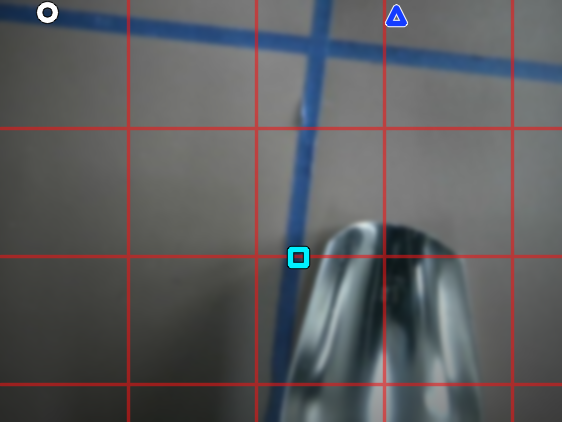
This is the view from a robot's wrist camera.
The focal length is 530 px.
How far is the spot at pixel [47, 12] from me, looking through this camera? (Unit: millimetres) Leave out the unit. 295
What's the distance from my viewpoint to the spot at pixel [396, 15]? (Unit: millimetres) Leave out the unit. 292
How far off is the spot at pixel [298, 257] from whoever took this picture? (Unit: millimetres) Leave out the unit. 296
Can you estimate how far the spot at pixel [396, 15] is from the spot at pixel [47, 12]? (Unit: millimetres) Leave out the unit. 194
